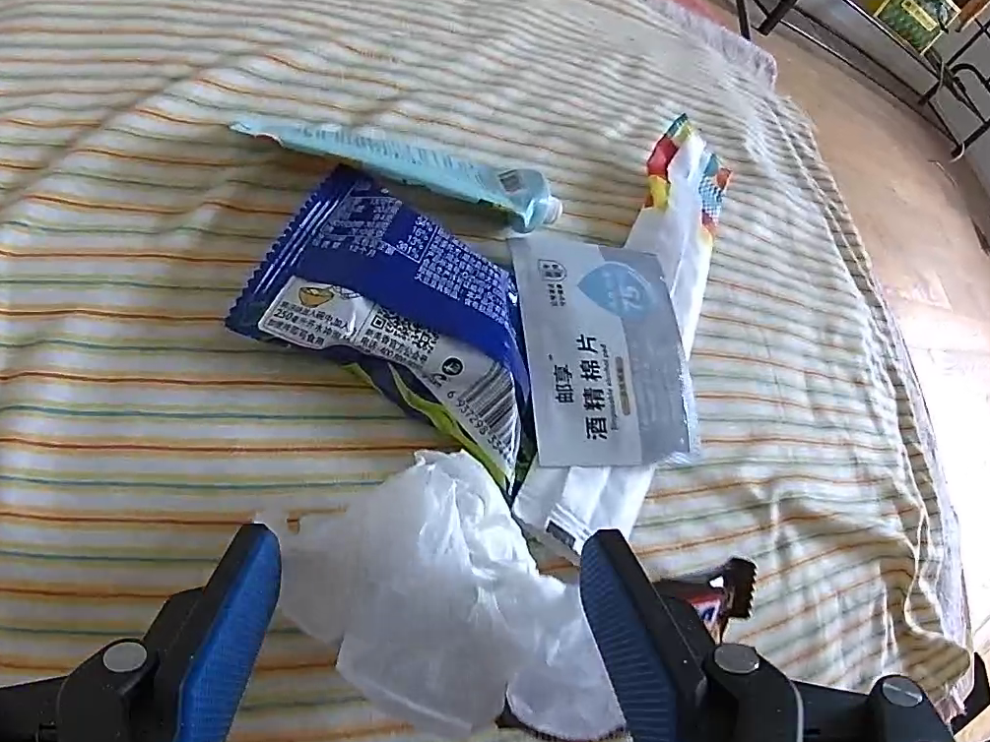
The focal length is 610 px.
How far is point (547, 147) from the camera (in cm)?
23.4
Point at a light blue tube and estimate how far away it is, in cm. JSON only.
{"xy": [519, 191], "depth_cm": 18.7}
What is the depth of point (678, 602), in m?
0.09
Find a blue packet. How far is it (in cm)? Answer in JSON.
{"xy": [371, 284], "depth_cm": 15.5}
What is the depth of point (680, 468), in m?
0.19
